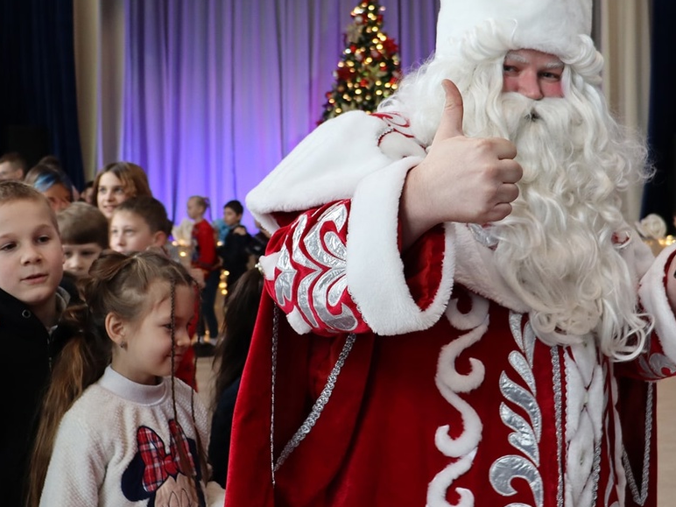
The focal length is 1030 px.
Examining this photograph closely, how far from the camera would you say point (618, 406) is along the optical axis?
165 cm

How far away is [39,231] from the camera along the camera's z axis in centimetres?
197

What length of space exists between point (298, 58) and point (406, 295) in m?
11.2

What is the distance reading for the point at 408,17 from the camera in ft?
40.9

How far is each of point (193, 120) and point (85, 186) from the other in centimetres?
163

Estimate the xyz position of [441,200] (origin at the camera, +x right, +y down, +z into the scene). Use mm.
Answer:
(118, -61, 1181)

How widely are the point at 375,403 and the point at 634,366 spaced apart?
1.42 ft

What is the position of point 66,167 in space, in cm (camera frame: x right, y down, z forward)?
(-286, -90, 1083)

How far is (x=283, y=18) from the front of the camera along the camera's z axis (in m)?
12.0

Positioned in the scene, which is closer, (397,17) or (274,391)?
(274,391)

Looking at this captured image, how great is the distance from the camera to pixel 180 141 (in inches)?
464

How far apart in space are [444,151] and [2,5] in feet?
34.1

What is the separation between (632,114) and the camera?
41.4 feet

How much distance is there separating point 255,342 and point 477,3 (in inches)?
24.5

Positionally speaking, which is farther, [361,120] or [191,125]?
[191,125]

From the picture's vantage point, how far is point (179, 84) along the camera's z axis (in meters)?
11.8

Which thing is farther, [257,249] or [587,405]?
[257,249]

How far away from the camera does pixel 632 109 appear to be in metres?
12.6

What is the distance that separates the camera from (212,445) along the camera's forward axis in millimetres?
2216

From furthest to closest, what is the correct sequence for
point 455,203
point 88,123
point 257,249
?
1. point 88,123
2. point 257,249
3. point 455,203

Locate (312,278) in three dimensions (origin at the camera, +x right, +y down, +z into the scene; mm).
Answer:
(-32, 31, 1269)

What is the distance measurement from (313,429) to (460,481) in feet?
0.69

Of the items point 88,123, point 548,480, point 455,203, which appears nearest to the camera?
point 455,203
